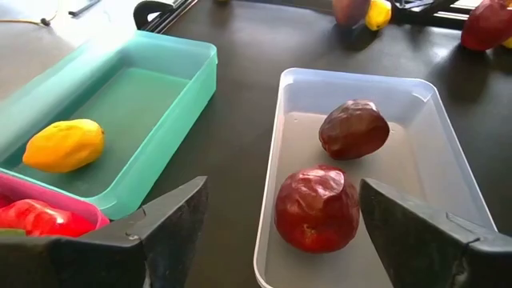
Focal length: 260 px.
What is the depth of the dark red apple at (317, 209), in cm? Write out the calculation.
Physical size ≈ 7.0 cm
Edges: (317, 166), (317, 253)
Apparent size = 253 - 166 = 87 px
Distance = focal length * physical size / apparent size = 260 * 7.0 / 87 = 20.9 cm
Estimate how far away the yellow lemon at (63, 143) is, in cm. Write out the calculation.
Physical size ≈ 5.6 cm
Edges: (63, 121), (63, 172)
Apparent size = 172 - 121 = 51 px
Distance = focal length * physical size / apparent size = 260 * 5.6 / 51 = 28.5 cm
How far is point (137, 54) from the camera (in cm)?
40.6
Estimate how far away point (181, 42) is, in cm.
36.7
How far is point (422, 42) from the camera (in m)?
0.477
